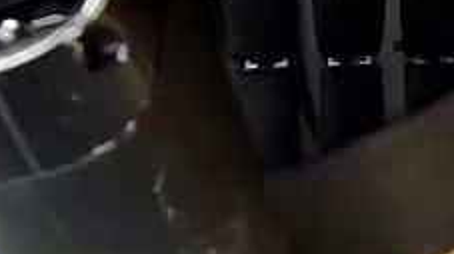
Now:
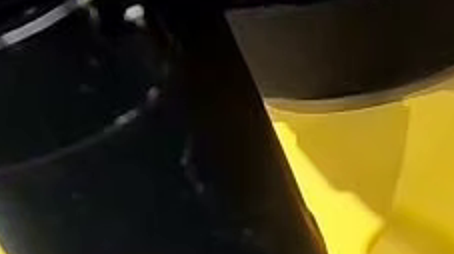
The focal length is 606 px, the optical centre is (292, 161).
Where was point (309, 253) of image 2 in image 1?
on the gripper
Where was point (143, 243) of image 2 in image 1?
on the gripper
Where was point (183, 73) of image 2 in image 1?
on the gripper
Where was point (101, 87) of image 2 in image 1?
on the gripper
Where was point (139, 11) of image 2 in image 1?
on the gripper
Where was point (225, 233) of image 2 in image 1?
on the gripper
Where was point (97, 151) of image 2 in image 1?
on the gripper
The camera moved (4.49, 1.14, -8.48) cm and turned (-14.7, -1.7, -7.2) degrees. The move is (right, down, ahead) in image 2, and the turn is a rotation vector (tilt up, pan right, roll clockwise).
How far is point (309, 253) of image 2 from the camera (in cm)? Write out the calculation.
Match in image 1: it moves with the camera, so can't triangulate
Depth ≈ 6.3 cm
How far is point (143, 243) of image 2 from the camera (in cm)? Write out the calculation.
Match in image 1: it moves with the camera, so can't triangulate
Depth ≈ 5.5 cm
